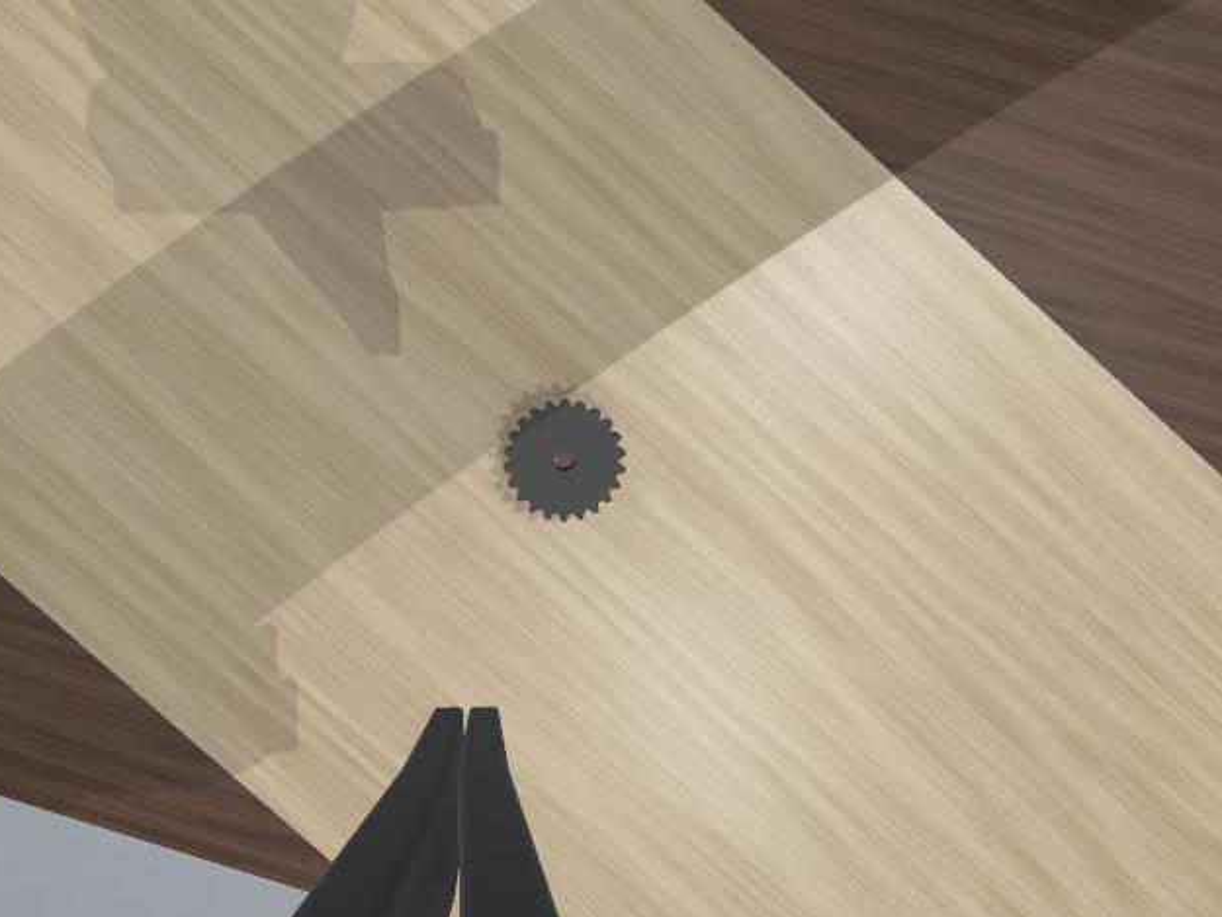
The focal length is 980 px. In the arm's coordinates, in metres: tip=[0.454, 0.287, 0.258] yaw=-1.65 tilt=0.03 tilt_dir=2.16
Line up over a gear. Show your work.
Gear: pixel (564, 481)
Spot straight below the gripper: (515, 547)
Error right in the picture ≈ 0.018 m
Error up in the picture ≈ 0.025 m
Picture right, in the arm's axes = (cos(yaw), sin(yaw)) = (cos(-1.65), sin(-1.65)) = (-0.079, -0.997)
Picture up, in the arm's axes = (-sin(yaw), cos(yaw)) = (0.997, -0.079)
Move = error right × picture right + error up × picture up = 0.018 × (-0.079, -0.997) + 0.025 × (0.997, -0.079) = (0.024, -0.020) m
Goal = tip + move = (0.454, 0.287) + (0.024, -0.020) = (0.478, 0.267) m
Distance to move = √(0.024² + (-0.020)²) = 0.031 m
Lined up before the move (within 0.02 m)? 0.031 ≥ 0.02, so no
